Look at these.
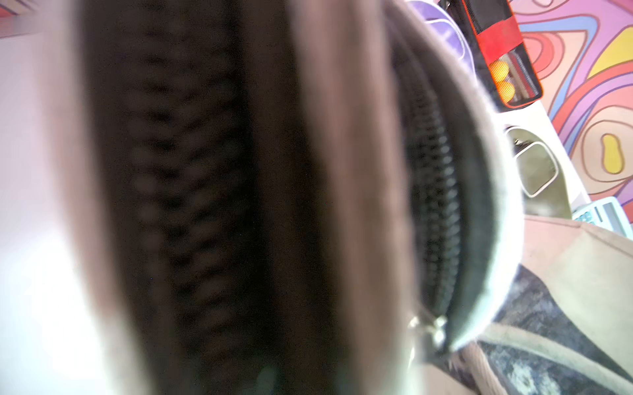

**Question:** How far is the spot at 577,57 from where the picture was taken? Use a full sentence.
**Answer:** Measured from the camera, the spot at 577,57 is 50.5 cm away.

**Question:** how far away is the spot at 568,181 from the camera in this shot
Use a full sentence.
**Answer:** The camera is separated from the spot at 568,181 by 50.3 cm.

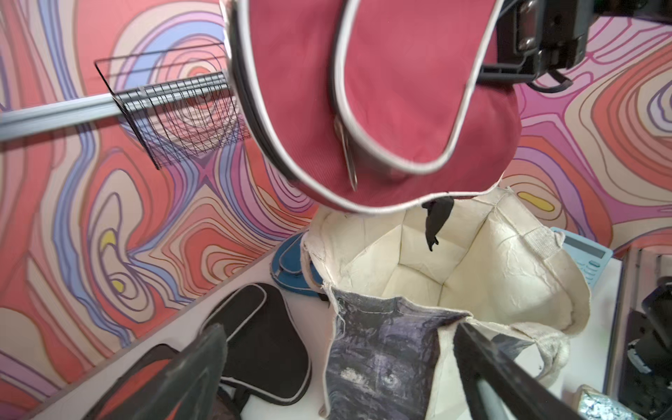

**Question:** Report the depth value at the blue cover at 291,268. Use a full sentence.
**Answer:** From the viewpoint of this photo, the blue cover at 291,268 is 60.5 cm away.

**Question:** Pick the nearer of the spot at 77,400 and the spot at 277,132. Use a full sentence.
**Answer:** Out of the spot at 77,400 and the spot at 277,132, closest to the camera is the spot at 277,132.

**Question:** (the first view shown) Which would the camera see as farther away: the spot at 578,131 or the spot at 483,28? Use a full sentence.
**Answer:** Between the spot at 578,131 and the spot at 483,28, the object deeper in the scene is the spot at 578,131.

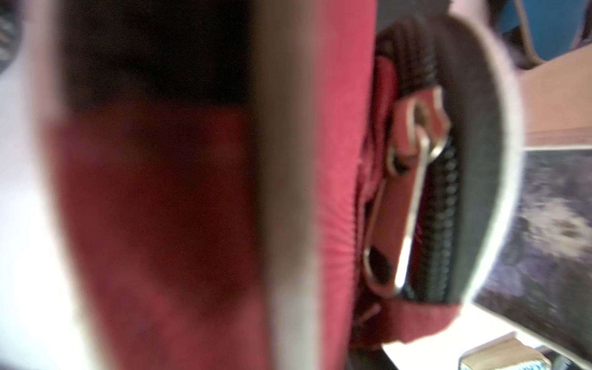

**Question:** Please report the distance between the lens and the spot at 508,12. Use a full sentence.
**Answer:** Looking through the camera, the spot at 508,12 is about 22.6 cm away.

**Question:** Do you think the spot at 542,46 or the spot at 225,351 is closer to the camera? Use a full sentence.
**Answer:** The nearer to the camera, of the spot at 542,46 and the spot at 225,351, is the spot at 225,351.

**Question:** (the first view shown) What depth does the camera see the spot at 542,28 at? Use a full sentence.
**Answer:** The spot at 542,28 is at a depth of 53.5 cm.

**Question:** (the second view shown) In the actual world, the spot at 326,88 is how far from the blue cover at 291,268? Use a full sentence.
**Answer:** The distance separating the spot at 326,88 and the blue cover at 291,268 is roughly 54.7 cm.

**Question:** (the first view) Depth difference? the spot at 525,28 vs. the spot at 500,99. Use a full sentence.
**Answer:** The depth gap between the spot at 500,99 and the farther spot at 525,28 is 13.2 cm.

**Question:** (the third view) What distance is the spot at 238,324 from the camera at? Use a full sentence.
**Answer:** The camera is separated from the spot at 238,324 by 7.3 cm.

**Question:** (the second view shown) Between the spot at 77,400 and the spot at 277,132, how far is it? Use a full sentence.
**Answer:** Measured in 3D, the distance from the spot at 277,132 to the spot at 77,400 is 70.9 cm.

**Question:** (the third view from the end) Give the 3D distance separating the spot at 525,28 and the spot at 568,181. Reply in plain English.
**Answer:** Straight-line distance, the spot at 525,28 to the spot at 568,181: 37.5 cm.

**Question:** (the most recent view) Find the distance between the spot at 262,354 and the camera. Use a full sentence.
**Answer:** By my estimate, the spot at 262,354 is 6.8 cm from the camera.

